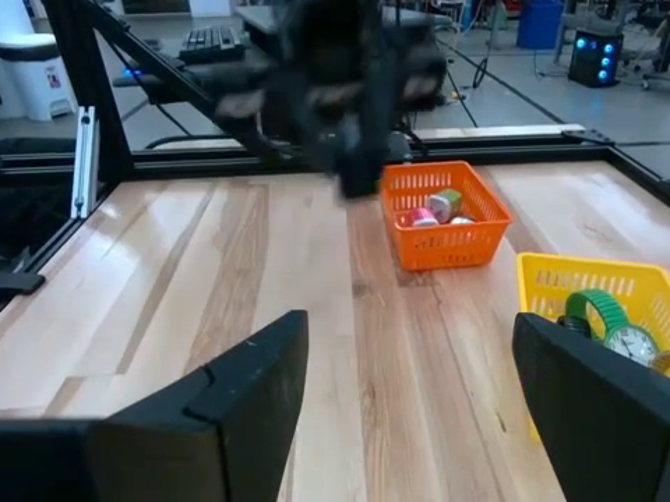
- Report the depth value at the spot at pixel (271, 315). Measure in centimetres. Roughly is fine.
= 41
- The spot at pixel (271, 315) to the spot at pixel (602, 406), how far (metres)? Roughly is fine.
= 0.35
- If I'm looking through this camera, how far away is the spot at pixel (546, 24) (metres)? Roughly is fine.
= 4.74
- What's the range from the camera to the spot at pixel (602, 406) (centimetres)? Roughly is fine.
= 7
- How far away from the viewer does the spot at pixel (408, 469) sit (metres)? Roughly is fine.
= 0.27
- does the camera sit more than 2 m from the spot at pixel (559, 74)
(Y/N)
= Y
